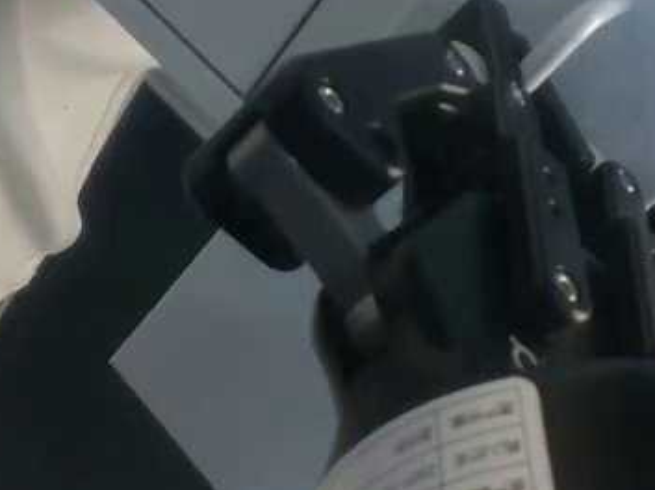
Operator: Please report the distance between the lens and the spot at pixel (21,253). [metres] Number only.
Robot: 1.002
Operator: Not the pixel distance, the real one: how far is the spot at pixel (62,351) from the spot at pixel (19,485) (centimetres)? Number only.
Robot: 14.4
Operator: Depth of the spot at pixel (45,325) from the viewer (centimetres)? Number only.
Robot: 121.9
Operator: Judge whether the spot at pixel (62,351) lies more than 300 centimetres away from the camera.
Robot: no
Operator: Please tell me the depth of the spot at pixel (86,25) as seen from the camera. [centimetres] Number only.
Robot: 73.2
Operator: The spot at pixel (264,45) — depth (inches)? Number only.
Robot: 19.2
